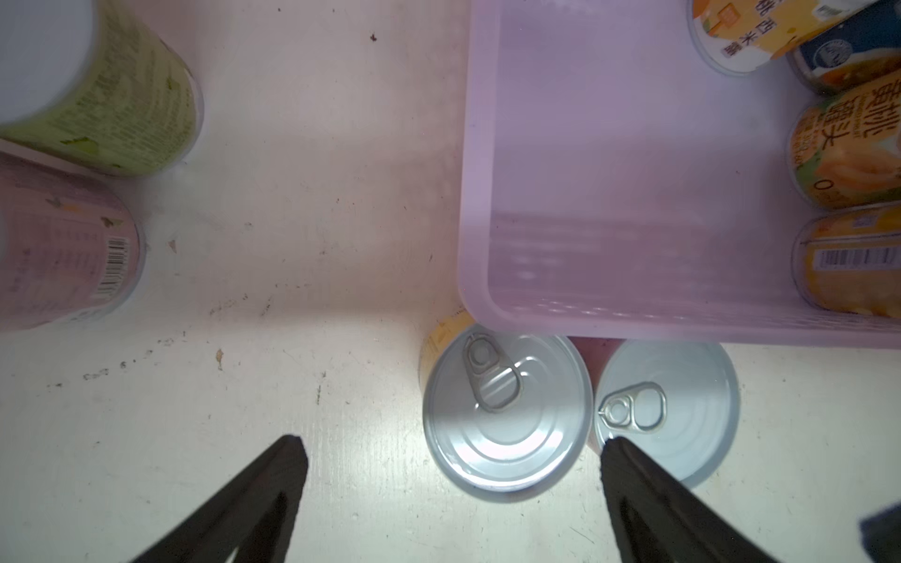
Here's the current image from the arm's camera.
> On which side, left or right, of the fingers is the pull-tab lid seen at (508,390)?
right
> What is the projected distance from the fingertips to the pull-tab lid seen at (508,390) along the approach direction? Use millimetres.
41
